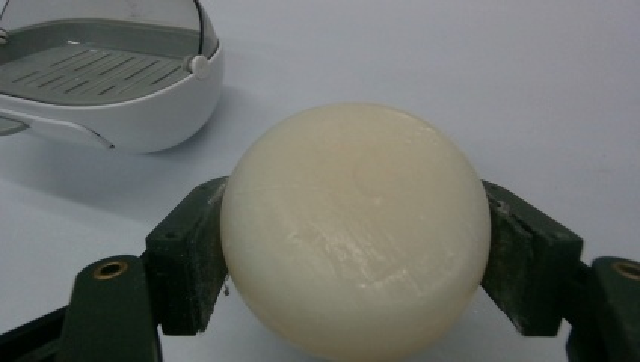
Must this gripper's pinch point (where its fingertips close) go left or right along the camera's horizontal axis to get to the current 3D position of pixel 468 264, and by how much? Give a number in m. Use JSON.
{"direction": "right", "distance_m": 0.022}

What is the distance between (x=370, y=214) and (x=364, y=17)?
0.630ft

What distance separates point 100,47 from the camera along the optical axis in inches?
7.43

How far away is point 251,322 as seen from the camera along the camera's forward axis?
127 millimetres

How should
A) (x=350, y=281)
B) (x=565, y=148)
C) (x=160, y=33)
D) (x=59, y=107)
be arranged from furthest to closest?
(x=160, y=33) → (x=565, y=148) → (x=59, y=107) → (x=350, y=281)

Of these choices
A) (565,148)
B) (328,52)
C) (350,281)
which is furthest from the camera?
(328,52)

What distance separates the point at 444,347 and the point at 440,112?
0.368 feet

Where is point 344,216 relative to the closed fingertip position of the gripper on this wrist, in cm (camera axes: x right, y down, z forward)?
(-0.3, 0.1, -4.1)

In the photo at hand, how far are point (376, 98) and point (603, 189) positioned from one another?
111 millimetres

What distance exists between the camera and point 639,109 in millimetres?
161

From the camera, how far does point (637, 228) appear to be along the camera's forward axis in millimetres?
131

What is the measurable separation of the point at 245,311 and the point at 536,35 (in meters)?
0.22

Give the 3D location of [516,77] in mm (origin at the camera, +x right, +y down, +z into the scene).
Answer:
(109, -57, 179)

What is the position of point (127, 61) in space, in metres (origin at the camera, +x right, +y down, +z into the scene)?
(-0.103, -0.064, 0.175)

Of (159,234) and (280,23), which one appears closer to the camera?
(159,234)

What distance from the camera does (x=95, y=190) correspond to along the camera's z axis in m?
0.17

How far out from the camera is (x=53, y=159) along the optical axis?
18.3 centimetres

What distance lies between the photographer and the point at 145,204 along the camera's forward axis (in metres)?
0.16

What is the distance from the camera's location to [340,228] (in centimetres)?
7.0

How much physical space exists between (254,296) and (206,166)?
114 mm

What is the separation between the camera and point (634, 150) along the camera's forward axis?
0.490 feet

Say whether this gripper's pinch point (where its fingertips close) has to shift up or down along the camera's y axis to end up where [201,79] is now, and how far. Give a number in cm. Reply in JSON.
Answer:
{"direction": "up", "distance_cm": 5.2}

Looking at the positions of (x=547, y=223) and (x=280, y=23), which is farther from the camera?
(x=280, y=23)

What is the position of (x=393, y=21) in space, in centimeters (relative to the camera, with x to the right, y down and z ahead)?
(4.9, -10.5, 21.6)

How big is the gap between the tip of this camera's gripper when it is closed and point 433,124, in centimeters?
8.3

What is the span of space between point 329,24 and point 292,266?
198 millimetres

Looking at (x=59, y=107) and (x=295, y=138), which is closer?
(x=295, y=138)
